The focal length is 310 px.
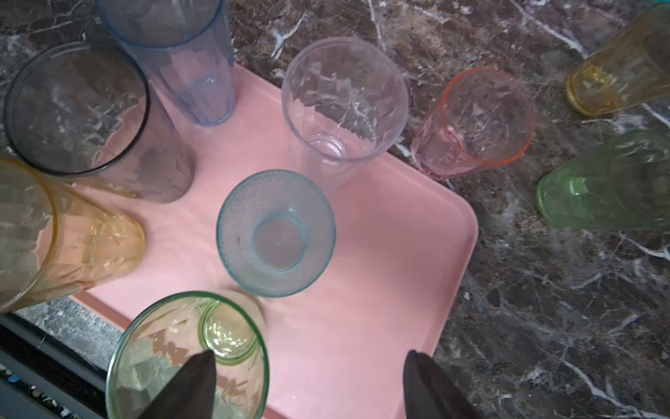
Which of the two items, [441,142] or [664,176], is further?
[664,176]

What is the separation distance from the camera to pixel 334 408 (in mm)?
299

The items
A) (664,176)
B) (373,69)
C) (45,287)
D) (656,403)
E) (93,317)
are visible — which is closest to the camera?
(45,287)

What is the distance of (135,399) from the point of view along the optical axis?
16.6 centimetres

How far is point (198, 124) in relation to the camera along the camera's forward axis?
0.308m

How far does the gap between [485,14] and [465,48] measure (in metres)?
0.058

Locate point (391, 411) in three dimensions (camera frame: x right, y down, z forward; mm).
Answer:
(52, 179, 308)

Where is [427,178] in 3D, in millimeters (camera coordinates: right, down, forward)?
(98, -32, 342)

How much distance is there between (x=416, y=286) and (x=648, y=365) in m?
0.263

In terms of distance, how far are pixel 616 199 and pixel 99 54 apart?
0.412 metres

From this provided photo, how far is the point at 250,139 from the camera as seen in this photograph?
32.4 centimetres

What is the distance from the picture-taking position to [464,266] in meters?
0.332

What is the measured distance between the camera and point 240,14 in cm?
34.9

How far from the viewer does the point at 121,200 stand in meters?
0.291

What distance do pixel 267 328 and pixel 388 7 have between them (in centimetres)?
38.1

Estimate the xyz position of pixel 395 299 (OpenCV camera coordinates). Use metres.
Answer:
(0.060, 0.085, 0.325)

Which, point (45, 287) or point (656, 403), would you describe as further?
point (656, 403)

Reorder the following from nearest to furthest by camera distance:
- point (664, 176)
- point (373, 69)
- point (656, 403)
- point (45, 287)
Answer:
point (45, 287) < point (373, 69) < point (664, 176) < point (656, 403)

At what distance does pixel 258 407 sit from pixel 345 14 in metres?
0.389

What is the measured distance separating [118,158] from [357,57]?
0.164 m

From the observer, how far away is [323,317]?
0.310 m

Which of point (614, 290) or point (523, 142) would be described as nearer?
point (523, 142)

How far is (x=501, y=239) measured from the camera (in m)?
0.361
